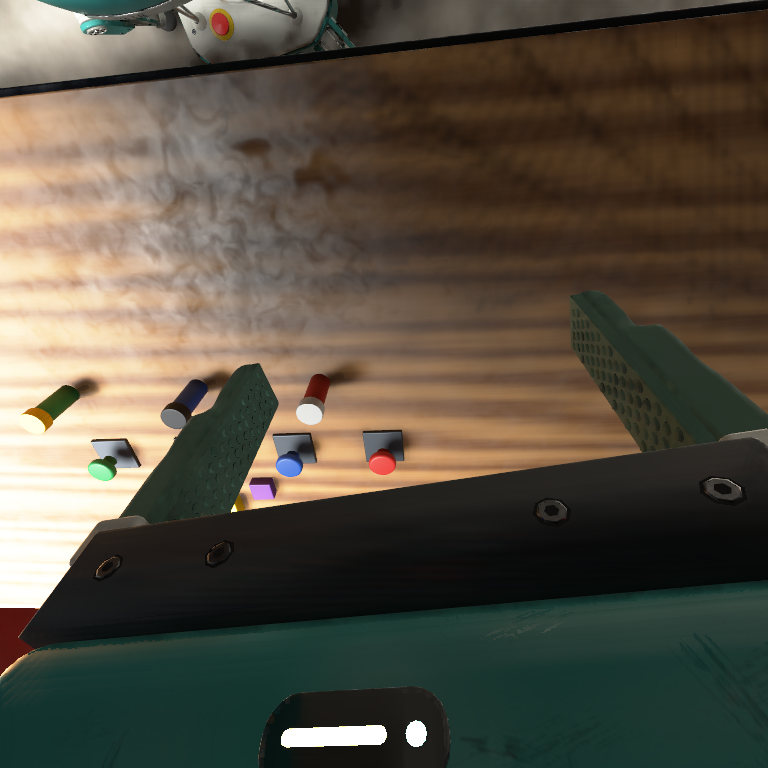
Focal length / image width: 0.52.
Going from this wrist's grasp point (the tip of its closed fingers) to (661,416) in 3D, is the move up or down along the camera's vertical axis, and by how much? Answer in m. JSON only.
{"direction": "down", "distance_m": 0.018}

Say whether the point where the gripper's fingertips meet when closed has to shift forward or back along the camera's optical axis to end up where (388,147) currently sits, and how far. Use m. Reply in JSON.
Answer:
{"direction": "forward", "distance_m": 0.273}

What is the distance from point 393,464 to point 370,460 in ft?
0.111

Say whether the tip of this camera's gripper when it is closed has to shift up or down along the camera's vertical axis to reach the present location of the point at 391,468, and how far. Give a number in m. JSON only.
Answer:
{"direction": "down", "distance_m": 0.134}

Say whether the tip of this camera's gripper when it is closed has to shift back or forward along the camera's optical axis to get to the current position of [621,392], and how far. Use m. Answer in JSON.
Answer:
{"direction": "back", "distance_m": 0.046}

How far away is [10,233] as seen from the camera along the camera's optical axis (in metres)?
0.495

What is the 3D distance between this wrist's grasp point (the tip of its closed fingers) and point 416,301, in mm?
374

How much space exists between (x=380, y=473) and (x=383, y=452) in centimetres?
3.6

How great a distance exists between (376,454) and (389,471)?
34 millimetres

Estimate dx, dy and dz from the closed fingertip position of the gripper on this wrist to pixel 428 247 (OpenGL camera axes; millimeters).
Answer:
(42, 146, -325)

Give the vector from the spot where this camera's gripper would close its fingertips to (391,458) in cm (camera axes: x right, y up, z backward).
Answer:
(0.1, -11.8, -44.7)

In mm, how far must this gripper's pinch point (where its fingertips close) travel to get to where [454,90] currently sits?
367

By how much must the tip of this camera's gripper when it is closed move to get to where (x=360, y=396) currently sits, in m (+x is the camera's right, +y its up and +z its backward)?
(-0.043, -0.029, -0.444)

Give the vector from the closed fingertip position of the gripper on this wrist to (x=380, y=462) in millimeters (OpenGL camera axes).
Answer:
(-14, -124, -450)

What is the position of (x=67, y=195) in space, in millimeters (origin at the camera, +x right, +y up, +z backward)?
(-355, 211, -468)

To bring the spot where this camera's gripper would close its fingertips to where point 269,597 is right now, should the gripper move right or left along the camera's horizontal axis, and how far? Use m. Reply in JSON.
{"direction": "left", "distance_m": 0.025}

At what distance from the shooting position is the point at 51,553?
2.799 feet

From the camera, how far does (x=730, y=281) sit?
48.0 cm

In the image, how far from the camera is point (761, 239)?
0.453 meters

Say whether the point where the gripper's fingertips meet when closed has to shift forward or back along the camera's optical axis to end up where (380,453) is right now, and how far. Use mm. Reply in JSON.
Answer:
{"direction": "forward", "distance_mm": 448}
